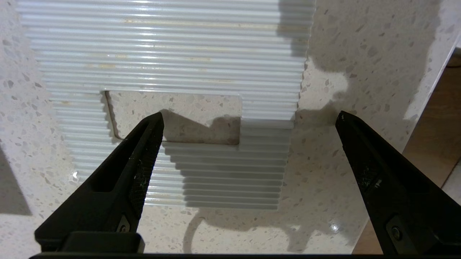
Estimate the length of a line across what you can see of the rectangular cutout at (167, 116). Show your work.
True size ~ 7.0 cm
Edges: (110, 114), (239, 120)
Apparent size = sqrt((239 - 110)**2 + (120 - 114)**2) = 129 px
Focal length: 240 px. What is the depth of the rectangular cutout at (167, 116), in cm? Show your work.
Depth = focal length * true size / apparent size = 240 * 7.0 / 129 = 13.0 cm
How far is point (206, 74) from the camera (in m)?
0.115
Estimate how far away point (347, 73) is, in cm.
11.3
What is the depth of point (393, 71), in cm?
11.2
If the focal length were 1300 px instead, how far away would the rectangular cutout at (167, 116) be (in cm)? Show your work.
Depth = focal length * true size / apparent size = 1300 * 7.0 / 129 = 70.5 cm
